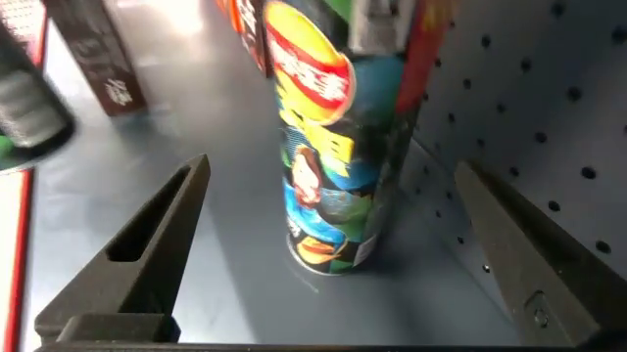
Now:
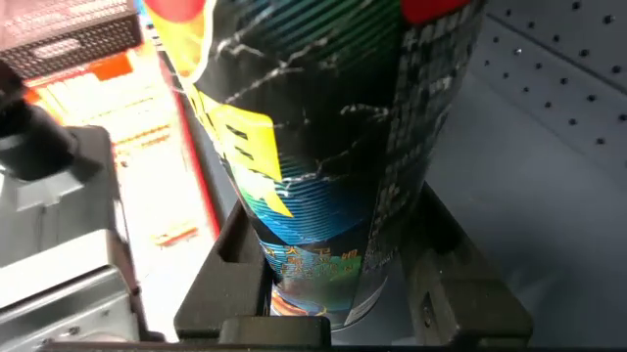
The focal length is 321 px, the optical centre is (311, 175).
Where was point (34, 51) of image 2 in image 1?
out of view
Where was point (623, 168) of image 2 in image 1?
[464, 253]
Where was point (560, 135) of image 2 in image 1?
[420, 208]
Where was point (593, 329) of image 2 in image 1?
out of view
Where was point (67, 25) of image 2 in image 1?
out of view
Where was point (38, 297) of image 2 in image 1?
out of view
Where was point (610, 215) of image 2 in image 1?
[454, 300]
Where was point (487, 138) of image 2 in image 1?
hidden
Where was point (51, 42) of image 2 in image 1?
out of view
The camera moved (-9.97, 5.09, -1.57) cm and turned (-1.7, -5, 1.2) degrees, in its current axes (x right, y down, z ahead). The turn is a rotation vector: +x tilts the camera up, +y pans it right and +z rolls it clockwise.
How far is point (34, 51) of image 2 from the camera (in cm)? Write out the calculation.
Same point in image 1: out of view, so can't triangulate
Depth by eye: about 60.8 cm
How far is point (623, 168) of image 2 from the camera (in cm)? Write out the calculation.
Same point in image 1: (464, 253)
Lens distortion: small
Without the rotation = (464, 253) rotated by (1.7, 5, -1.2) degrees = (500, 243)
Parallax in x = 500 - 623 = -123 px
Pixels from centre = 500 - 311 = 189 px
Depth = (focal length * move right - pixels from centre * move ahead) / parallax = (321 * (-9.97) - 189 * (-1.57)) / (-123) = (-3200.37 - (-296.73)) / (-123) = -2903.64 / (-123) = 23.6 cm
